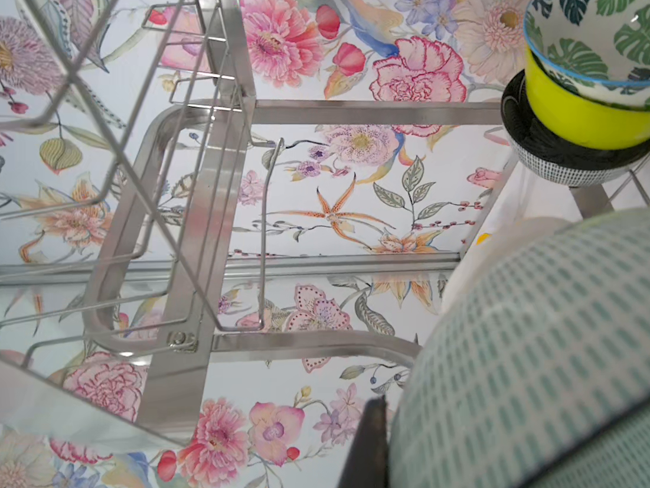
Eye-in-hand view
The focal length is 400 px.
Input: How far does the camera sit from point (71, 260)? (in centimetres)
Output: approximately 89.9 centimetres
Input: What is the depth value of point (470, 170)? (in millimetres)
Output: approximately 628 millimetres
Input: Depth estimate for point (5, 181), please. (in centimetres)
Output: approximately 68.6 centimetres
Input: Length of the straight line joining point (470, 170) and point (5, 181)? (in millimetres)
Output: approximately 715 millimetres
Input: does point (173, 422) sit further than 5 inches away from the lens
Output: yes
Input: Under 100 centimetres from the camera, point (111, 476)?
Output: yes
